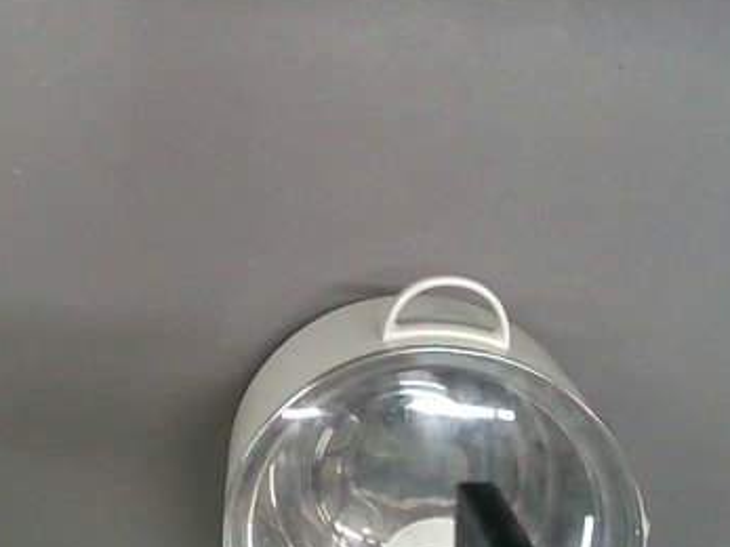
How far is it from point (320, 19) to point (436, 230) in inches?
6.55

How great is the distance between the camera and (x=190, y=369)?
58.5cm

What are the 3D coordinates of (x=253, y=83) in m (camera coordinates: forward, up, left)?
(0.550, 0.131, 0.077)

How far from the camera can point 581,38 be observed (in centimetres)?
56.7

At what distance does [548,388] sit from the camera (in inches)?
18.87

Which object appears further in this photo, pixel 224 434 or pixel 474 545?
pixel 224 434

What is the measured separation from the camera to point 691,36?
1.885 feet

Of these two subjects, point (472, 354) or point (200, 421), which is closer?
point (472, 354)

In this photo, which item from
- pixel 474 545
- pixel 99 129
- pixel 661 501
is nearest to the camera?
pixel 474 545

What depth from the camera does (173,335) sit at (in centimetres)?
57.9

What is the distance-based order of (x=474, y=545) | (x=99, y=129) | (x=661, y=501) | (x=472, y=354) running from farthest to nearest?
(x=661, y=501) > (x=99, y=129) > (x=472, y=354) > (x=474, y=545)

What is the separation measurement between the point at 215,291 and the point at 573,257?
25.3 cm

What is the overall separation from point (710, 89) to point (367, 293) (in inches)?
10.72

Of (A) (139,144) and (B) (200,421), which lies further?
(B) (200,421)

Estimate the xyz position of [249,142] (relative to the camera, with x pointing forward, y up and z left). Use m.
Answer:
(0.558, 0.091, 0.081)

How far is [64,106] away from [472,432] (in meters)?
0.359

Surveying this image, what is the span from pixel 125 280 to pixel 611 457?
0.333m

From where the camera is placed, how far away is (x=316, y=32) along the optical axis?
0.548m

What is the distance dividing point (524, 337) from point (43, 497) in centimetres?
36.8

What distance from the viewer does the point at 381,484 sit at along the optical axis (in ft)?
1.948

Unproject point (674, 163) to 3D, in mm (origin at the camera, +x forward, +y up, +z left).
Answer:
(590, 77, -211)

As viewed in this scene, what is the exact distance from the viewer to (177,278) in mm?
571

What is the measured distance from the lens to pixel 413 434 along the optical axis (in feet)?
1.919
